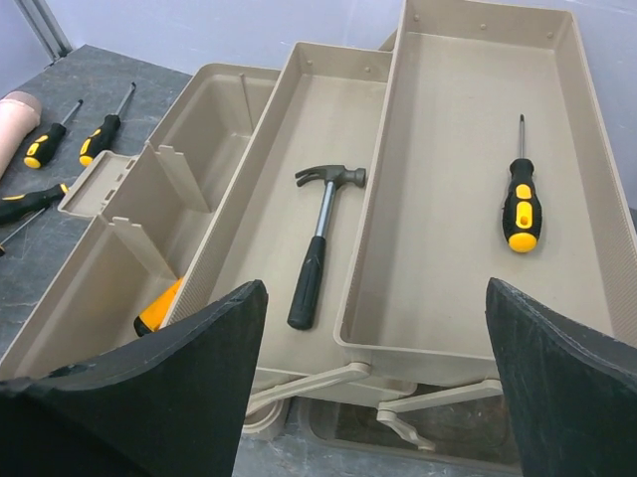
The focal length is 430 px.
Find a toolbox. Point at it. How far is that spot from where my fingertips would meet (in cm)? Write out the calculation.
Where the fingertips would meet: at (375, 289), depth ≈ 14.9 cm
Toolbox: at (406, 111), depth ≈ 37.3 cm
Ahead = object depth - fingertip depth = 37.3 - 14.9 = 22.4 cm
Right of the fingertips ≈ 2.5 cm
Down from the fingertips ≈ -12.9 cm
Distance = sqrt(ahead^2 + right^2 + down^2) = sqrt(22.4^2 + 2.5^2 + (-12.9)^2) = 26.0 cm
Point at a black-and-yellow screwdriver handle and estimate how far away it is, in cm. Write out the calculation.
Location: (523, 209)
Edges: (505, 205), (539, 205)
Size in pixels = 539 - 505 = 34 px
True size ≈ 2.3 cm
Distance from the camera = focal length * true size / size in pixels = 430 * 2.3 / 34 = 29.1 cm
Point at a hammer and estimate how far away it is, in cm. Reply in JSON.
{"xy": [335, 174], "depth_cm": 39.9}
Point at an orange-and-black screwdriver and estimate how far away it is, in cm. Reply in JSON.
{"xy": [109, 128], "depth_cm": 60.8}
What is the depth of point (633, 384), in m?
0.063
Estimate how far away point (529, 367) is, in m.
0.107
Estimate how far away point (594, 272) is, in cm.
28.5
